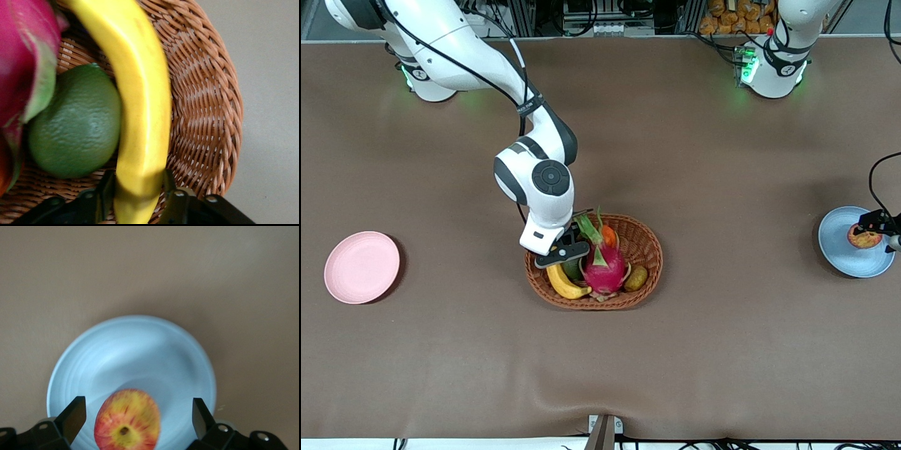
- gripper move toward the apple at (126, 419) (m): left: 0.014 / down: 0.018 / forward: 0.013
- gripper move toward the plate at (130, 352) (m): left: 0.016 / up: 0.040 / forward: 0.072
